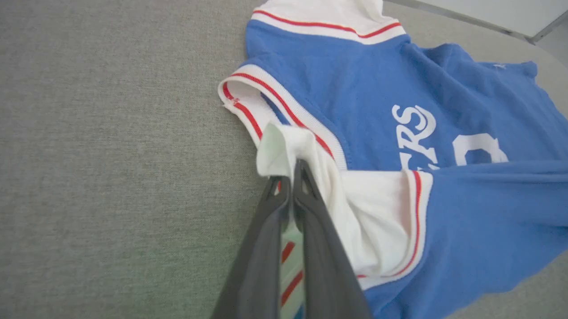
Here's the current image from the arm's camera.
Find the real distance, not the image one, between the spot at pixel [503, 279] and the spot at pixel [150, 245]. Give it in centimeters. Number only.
23.8

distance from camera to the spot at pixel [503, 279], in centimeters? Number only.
15.0

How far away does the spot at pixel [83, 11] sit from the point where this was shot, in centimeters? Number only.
16.3

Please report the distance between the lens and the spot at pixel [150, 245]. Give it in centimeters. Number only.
11.9

